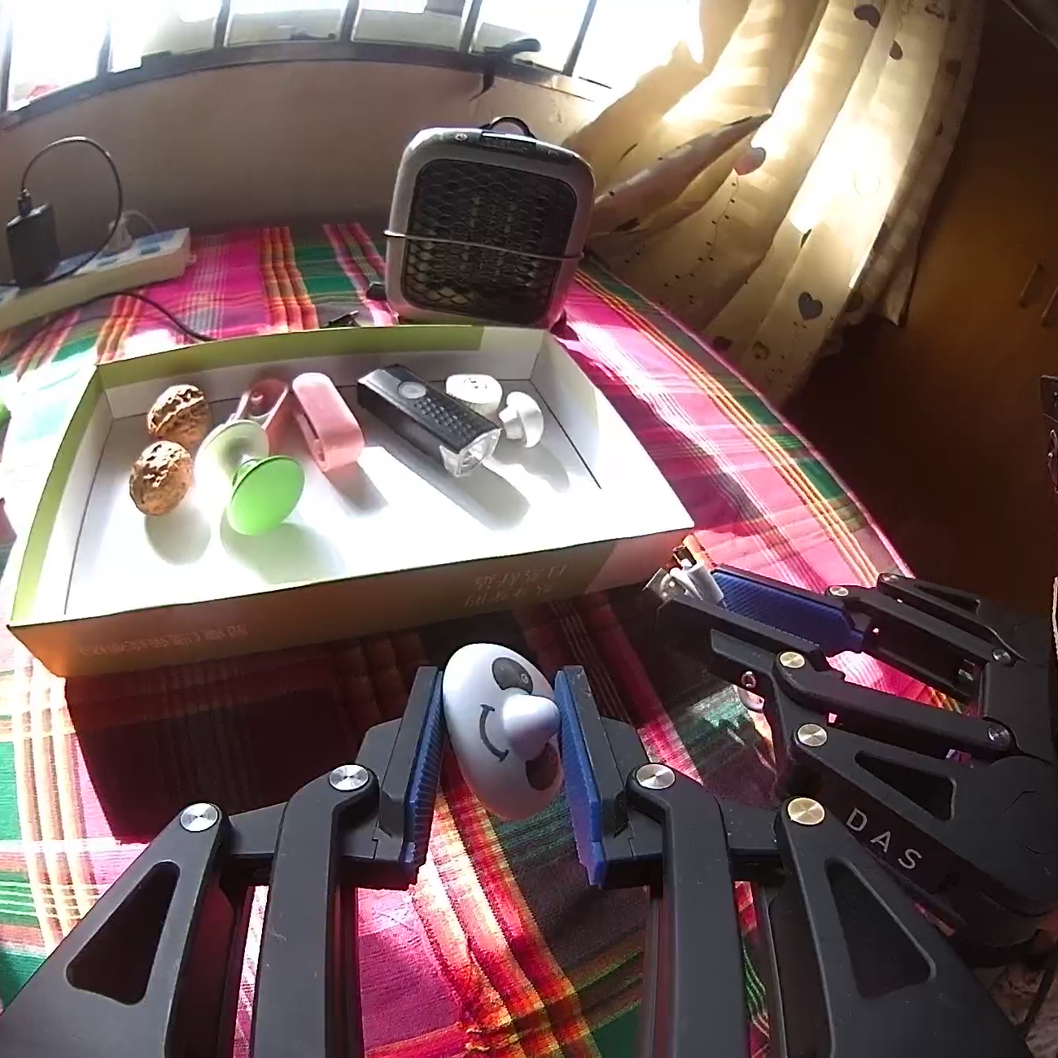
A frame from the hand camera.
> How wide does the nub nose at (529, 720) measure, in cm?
1.3 cm.
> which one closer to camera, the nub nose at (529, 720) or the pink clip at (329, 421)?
The nub nose.
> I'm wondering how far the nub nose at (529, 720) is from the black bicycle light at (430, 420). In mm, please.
141 mm.
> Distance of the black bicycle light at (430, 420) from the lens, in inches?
8.1 in.
